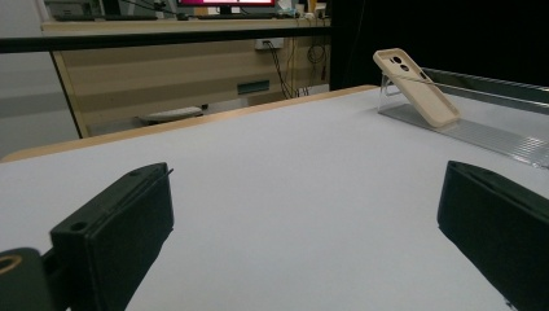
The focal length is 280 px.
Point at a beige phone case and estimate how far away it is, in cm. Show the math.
Position in the image: (416, 84)
Endpoints: (382, 50), (451, 123)
Apparent size = √((451 − 382)² + (123 − 50)²) = 100 px
Physical size ≈ 17.5 cm
Depth = focal length × physical size / apparent size = 280 × 17.5 / 100 = 49.0 cm
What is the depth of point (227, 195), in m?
0.286
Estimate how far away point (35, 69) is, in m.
1.096
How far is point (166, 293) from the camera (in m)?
0.185
